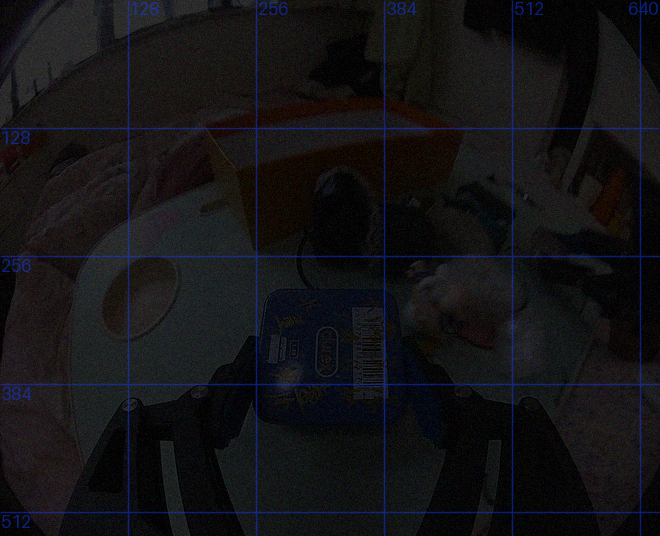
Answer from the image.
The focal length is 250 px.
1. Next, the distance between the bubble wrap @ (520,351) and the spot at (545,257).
9cm
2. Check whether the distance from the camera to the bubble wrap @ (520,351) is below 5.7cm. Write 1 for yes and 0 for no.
0
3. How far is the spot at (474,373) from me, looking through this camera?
13cm
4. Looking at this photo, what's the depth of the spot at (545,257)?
15cm
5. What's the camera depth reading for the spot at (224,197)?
23cm
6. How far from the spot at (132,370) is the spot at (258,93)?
138cm
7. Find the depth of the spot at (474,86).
68cm
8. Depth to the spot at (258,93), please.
103cm
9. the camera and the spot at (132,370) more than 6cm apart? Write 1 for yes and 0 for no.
1
